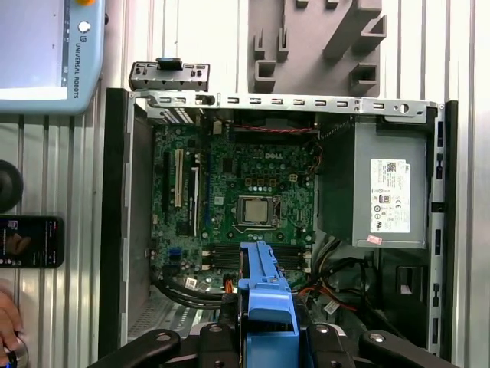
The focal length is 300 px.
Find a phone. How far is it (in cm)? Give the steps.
Pixel: (31, 241)
Edges: (32, 215), (32, 267)
Size in pixels = 267 − 215 = 52 px
Actual size ≈ 8.0 cm
Depth = focal length × actual size / size in pixels = 300 × 8.0 / 52 = 46.2 cm
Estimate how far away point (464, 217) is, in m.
0.481
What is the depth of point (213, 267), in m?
0.451
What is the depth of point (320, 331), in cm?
10.8
